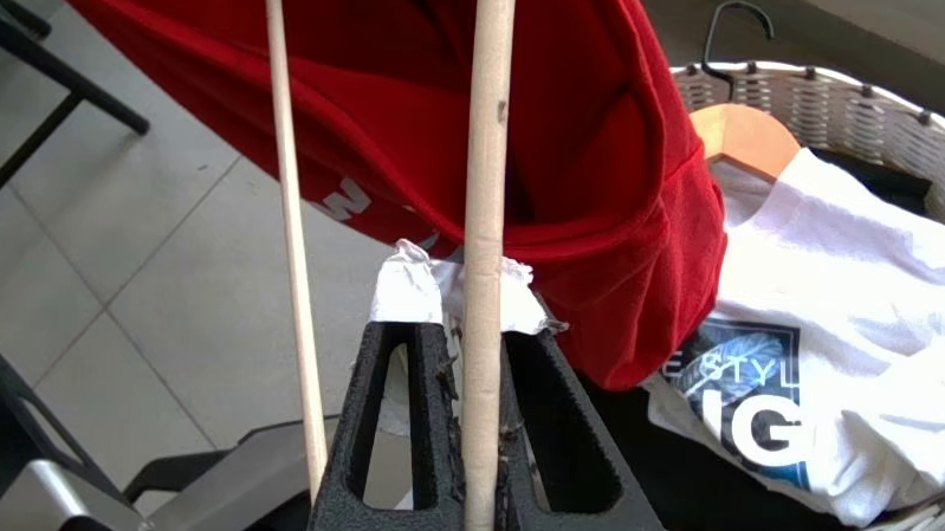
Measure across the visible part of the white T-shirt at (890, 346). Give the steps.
Real size ≈ 19.5 cm
Edge pixels: (827, 514), (937, 222)
Size in the image = √((937 − 827)² + (514 − 222)²) = 312 px
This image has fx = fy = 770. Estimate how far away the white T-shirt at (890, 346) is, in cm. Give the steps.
Depth = focal length × real size ÷ size in the image = 770 × 19.5 ÷ 312 = 48.1 cm
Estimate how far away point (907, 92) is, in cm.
82.9
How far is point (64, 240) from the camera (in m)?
1.263
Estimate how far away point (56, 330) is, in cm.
120.6
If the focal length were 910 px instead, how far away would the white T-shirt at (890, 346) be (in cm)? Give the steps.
Depth = focal length × real size ÷ size in the image = 910 × 19.5 ÷ 312 = 56.9 cm
